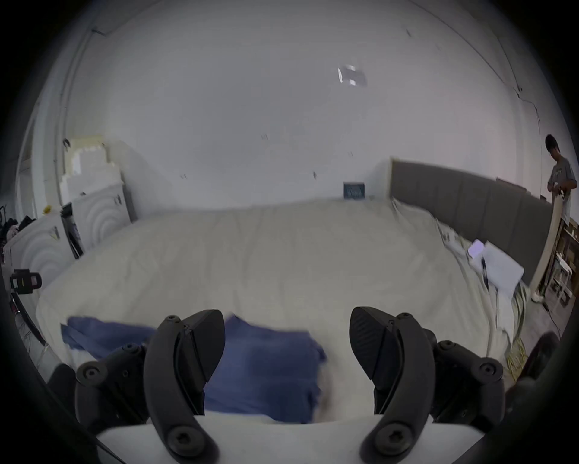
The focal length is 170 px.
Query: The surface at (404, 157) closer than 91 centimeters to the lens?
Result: no
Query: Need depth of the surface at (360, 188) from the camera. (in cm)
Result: 123.4 centimeters
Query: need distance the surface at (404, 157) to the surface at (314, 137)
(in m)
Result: 0.789 meters
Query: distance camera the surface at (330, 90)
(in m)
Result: 0.929 meters
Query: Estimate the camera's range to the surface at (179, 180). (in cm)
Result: 110.5 centimeters
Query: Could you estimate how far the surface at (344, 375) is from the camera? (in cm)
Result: 20.7 centimeters
